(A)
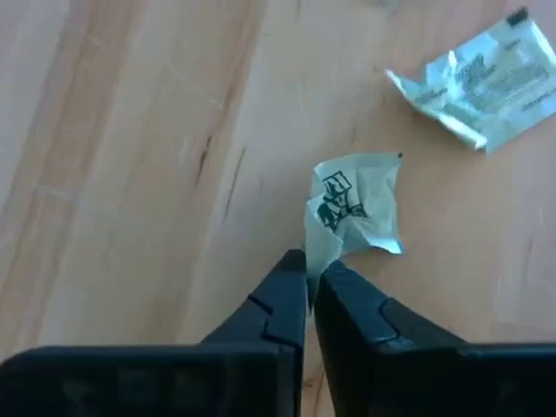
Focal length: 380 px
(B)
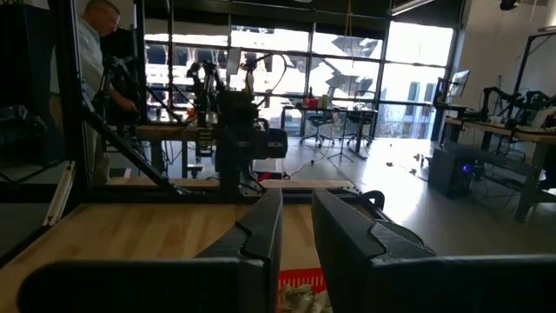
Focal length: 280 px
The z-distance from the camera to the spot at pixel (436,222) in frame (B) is 100.9 inches.
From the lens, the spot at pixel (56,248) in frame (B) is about 19.9 inches away.
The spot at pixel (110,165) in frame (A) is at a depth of 4.9 inches.
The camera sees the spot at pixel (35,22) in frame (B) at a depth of 100.7 inches.
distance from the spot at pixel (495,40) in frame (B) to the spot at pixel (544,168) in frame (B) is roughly 85.5 inches
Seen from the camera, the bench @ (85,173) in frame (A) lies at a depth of 4.9 inches.
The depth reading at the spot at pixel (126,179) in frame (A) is 4.8 inches.
